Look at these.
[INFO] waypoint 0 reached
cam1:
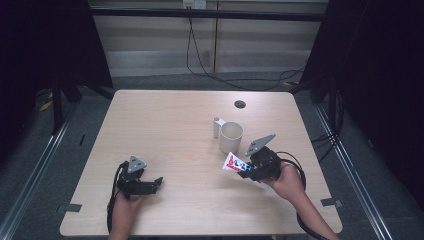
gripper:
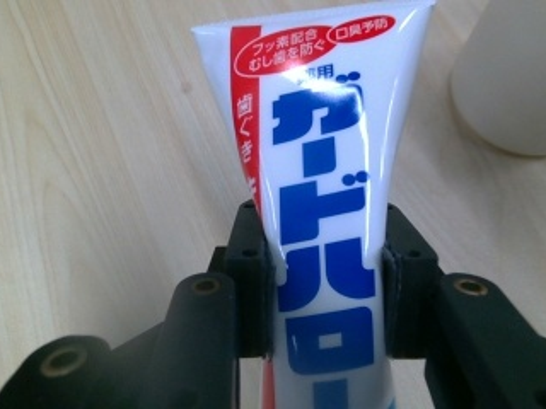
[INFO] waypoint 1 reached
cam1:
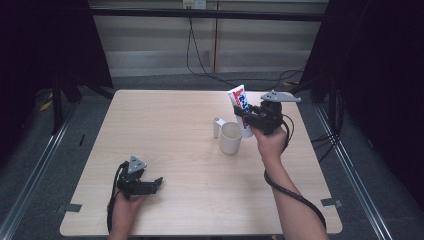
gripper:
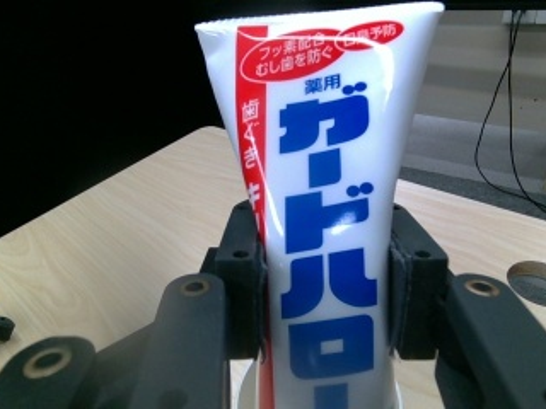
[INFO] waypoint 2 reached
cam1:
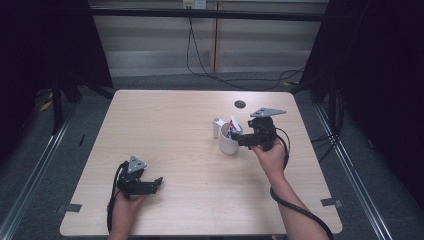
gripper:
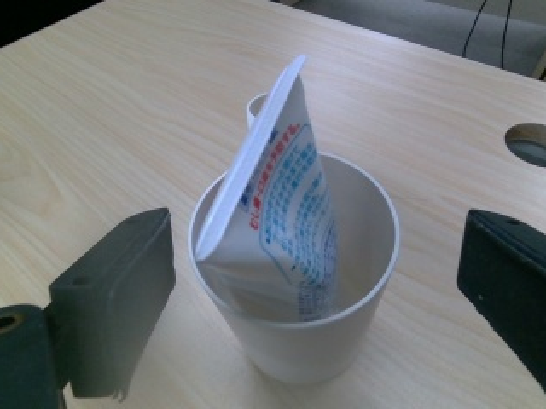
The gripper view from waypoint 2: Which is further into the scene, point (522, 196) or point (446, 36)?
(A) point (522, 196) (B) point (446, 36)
(B) point (446, 36)
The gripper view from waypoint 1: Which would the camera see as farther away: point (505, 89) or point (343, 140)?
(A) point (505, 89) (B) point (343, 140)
(A) point (505, 89)
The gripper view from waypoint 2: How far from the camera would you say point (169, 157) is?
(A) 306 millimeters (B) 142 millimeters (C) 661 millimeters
(A) 306 millimeters
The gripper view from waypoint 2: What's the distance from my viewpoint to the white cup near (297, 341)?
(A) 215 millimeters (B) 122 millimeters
(B) 122 millimeters
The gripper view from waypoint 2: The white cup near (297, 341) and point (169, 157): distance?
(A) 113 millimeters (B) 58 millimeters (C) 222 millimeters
(C) 222 millimeters
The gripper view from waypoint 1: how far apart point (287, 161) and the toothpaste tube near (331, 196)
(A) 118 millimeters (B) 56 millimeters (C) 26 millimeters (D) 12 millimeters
(D) 12 millimeters
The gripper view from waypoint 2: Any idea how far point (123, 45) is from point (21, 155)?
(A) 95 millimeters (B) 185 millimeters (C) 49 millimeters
(B) 185 millimeters
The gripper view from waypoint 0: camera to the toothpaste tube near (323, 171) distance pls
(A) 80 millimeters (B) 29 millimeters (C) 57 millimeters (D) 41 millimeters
(A) 80 millimeters
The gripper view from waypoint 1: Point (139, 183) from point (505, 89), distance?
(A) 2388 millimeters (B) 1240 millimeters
(B) 1240 millimeters
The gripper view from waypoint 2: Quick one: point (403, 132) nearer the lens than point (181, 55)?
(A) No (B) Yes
(B) Yes
